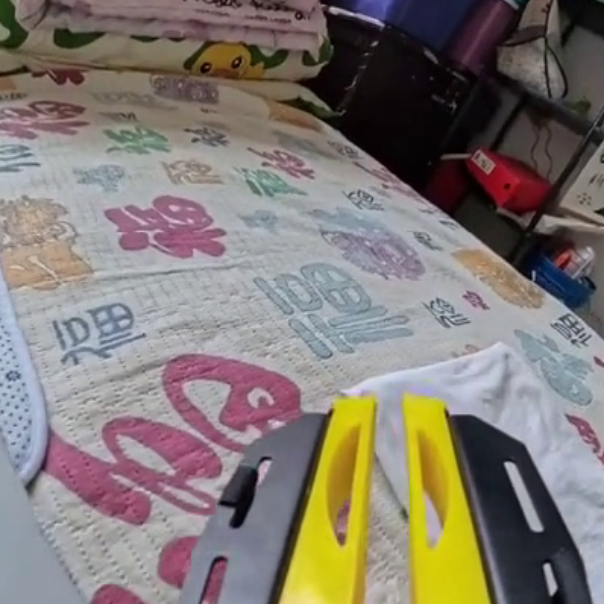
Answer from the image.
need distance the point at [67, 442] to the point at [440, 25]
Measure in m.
~2.02 metres
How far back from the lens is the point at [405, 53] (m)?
~1.61 metres
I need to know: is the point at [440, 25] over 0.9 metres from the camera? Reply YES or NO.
YES
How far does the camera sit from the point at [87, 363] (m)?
~0.38 metres
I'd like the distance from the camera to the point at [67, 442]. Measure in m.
~0.31 metres
